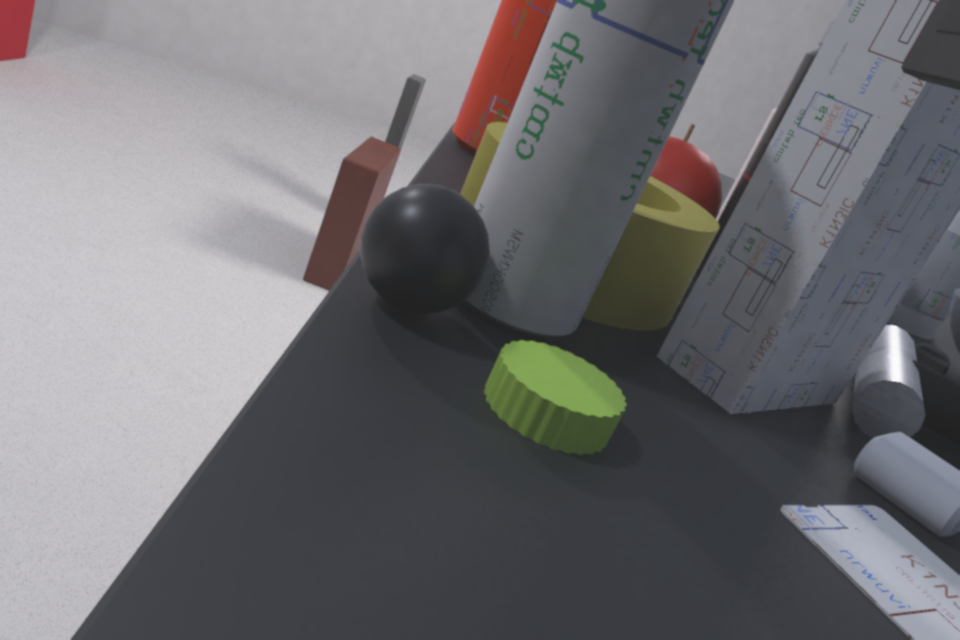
Prompt: Which sits in front relative to the camera, the ball at pixel [424, 248] or the hammer at pixel [900, 393]?
Response: It looks like the ball is nearer.

Prompt: How far does the cap at pixel [554, 397] lie from the point of view of this shot (millimetres)?
Response: Depth: 236 mm.

Prompt: For this image, determine the depth of the surface at [566, 288]. Report lengths in millimetres.
Response: About 292 mm from the camera.

Prompt: is the surface at [673, 293] behind the surface at [907, 569] depth-wise
Yes or no?
Response: yes

Prompt: please estimate depth for the surface at [599, 18]
Report lengths in millimetres.
Response: The surface at [599, 18] sits about 259 mm away.

Prompt: Q: distance between the surface at [566, 288] and the surface at [103, 190] (millimetres)?
Response: My estimate is 1963 mm.

Prompt: What's the depth of the surface at [103, 190] in this frame (millimetres)?
Response: Somewhere near 1998 mm.

